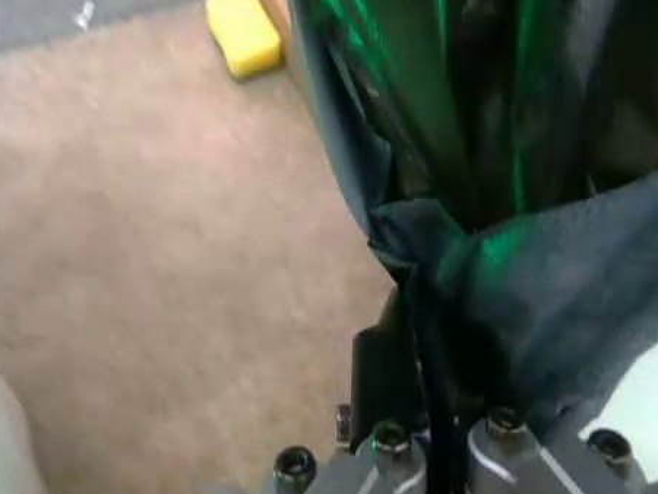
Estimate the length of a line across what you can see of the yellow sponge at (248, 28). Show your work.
True size ≈ 6.7 cm
Edge pixels: (219, 43), (269, 19)
Size in the image = sqrt((269 - 219)^2 + (43 - 19)^2) = 55 px
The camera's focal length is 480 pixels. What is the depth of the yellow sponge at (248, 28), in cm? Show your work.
Depth = focal length * true size / size in the image = 480 * 6.7 / 55 = 58.5 cm
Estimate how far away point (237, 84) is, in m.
0.593
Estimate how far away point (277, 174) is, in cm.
53.1
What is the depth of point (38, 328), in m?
0.429
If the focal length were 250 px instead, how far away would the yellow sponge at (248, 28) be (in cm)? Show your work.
Depth = focal length * true size / size in the image = 250 * 6.7 / 55 = 30.5 cm
